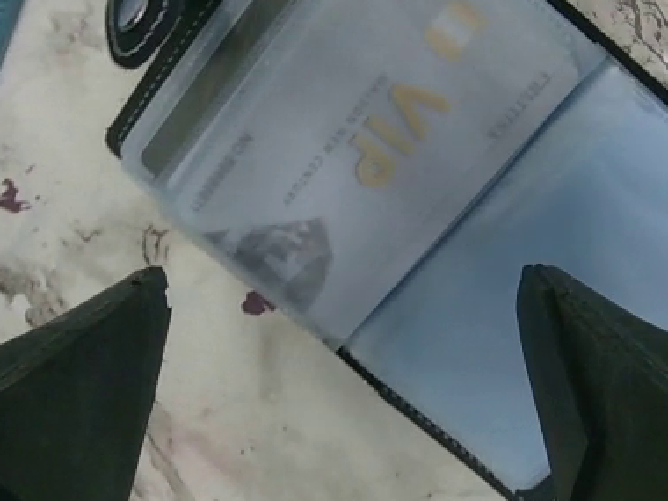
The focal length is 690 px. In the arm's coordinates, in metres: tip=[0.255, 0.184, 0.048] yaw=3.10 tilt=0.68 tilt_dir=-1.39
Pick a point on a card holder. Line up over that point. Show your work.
Card holder: at (389, 215)
Going straight down, the gripper lands at: (360, 261)
Error right in the image ≈ 0.007 m
Error up in the image ≈ 0.011 m
Image right, in the arm's axes = (cos(yaw), sin(yaw)) = (cos(3.10), sin(3.10)) = (-0.999, 0.042)
Image up, in the arm's axes = (-sin(yaw), cos(yaw)) = (-0.042, -0.999)
Move = error right * image right + error up * image up = 0.007 * (-0.999, 0.042) + 0.011 * (-0.042, -0.999) = (-0.007, -0.011) m
Target = tip + move = (0.255, 0.184) + (-0.007, -0.011) = (0.248, 0.173) m
Length of the move = sqrt((-0.007)^2 + (-0.011)^2) = 0.013 m
Lined up before moving (within 0.02 m)? 0.013 < 0.02, so yes
